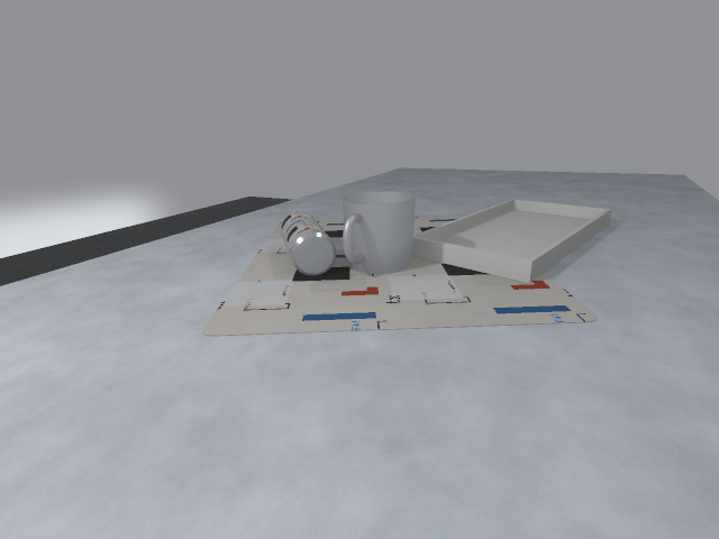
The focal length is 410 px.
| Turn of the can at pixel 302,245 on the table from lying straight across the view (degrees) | 74 degrees |
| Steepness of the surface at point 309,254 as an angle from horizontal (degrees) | 90 degrees |
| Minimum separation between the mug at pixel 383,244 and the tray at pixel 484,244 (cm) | 1.0 cm |
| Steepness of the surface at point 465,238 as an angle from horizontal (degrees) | 0 degrees |
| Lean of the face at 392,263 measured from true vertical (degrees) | 6 degrees |
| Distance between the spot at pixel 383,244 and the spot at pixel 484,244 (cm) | 17.1 cm |
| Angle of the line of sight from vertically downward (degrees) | 70 degrees |
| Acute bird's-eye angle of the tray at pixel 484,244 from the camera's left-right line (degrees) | 47 degrees |
